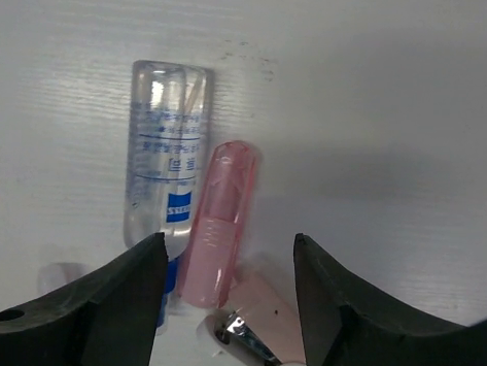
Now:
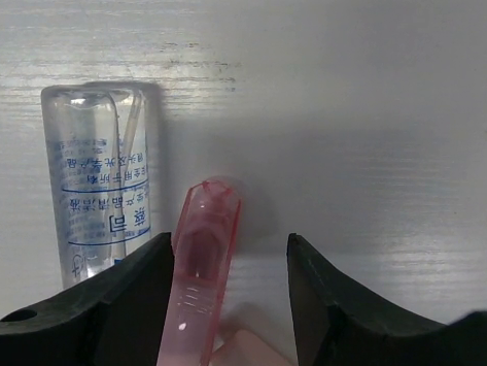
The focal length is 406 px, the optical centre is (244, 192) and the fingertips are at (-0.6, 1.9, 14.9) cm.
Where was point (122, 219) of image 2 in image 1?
[178, 162]
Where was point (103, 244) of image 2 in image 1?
[162, 179]
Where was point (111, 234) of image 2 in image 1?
[169, 173]
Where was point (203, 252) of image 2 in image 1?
[224, 197]
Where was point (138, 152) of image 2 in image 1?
[196, 114]
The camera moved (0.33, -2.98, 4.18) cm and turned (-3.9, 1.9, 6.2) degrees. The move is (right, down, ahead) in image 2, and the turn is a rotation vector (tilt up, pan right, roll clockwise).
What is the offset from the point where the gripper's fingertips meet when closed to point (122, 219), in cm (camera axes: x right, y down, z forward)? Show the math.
Match in image 1: (178, 162)
Lens distortion: small
Without the rotation = (178, 162) rotated by (3.9, -1.9, -6.2) degrees = (159, 142)
Parallax in y = 142 - 219 = -77 px
Pixels from centre = 142 - 192 = -50 px
Depth = (focal length · move down - pixels from centre · move ahead) / parallax = (406 · (-2.98) - (-50) · 4.18) / (-77) = (-1209.88 - (-209)) / (-77) = -1000.88 / (-77) = 13.0 cm
Right of the camera = (x - centre x) · depth / focal length = (122 - 244) · 13.0 / 406 = -3.9 cm
Down from the camera = (y - centre y) · depth / focal length = (219 - 192) · 13.0 / 406 = 0.9 cm
From the fingertips = (right, down, depth) - fingertips = (-3.9, 0.9, 13.0) - (-0.6, 1.9, 14.9) = (-3.3, -1.0, -1.9) cm
Between the fingers? no
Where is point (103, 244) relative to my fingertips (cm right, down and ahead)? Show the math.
Match in image 1: (162, 179)
Lens distortion: small
Without the rotation = (162, 179) rotated by (3.9, -1.9, -6.2) degrees = (145, 161)
Parallax in y = 161 - 244 = -83 px
Pixels from centre = 161 - 192 = -31 px
Depth = (focal length · move down - pixels from centre · move ahead) / parallax = (406 · (-2.98) - (-31) · 4.18) / (-83) = (-1209.88 - (-129.58)) / (-83) = -1080.3 / (-83) = 13.0 cm
Right of the camera = (x - centre x) · depth / focal length = (103 - 244) · 13.0 / 406 = -4.5 cm
Down from the camera = (y - centre y) · depth / focal length = (244 - 192) · 13.0 / 406 = 1.7 cm
From the fingertips = (right, down, depth) - fingertips = (-4.5, 1.7, 13.0) - (-0.6, 1.9, 14.9) = (-3.9, -0.2, -1.9) cm
Between the fingers? maybe
